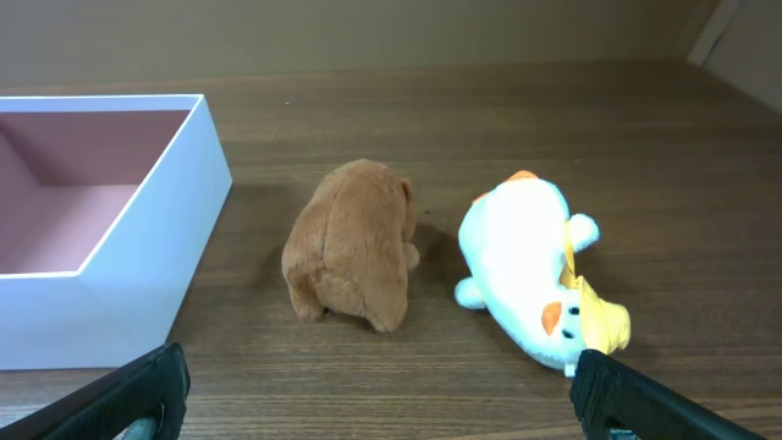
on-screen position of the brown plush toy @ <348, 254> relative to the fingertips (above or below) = above
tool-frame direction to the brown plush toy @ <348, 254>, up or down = down
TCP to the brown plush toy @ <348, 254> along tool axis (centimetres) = 12
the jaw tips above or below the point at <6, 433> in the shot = above
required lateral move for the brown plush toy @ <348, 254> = left
